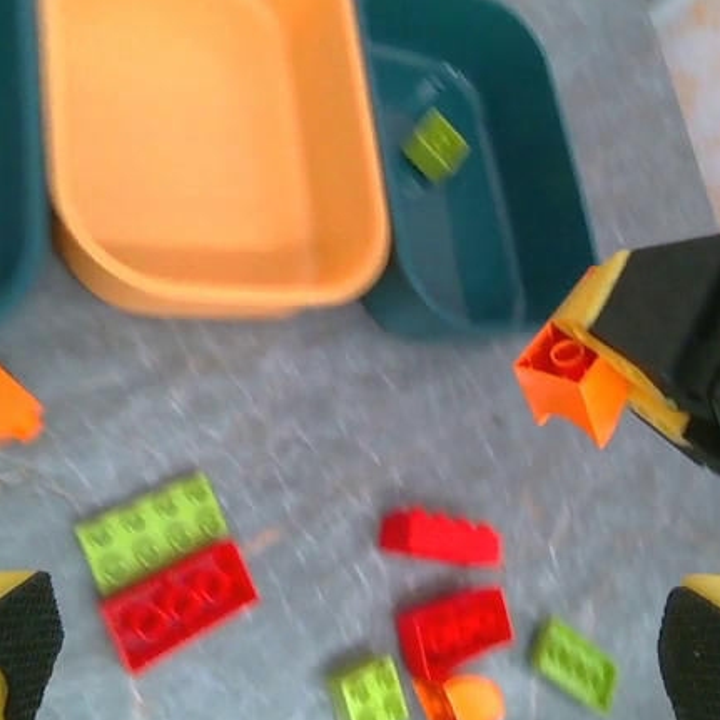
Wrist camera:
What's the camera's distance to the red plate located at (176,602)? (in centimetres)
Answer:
29.3 centimetres
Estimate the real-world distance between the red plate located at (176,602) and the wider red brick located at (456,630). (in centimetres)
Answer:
16.0 centimetres
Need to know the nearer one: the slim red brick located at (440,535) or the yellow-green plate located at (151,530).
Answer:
the yellow-green plate
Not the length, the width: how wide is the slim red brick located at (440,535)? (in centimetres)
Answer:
2.6 centimetres
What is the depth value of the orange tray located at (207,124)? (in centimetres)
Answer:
38.3 centimetres
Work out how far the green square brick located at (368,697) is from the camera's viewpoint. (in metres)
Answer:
0.326 metres
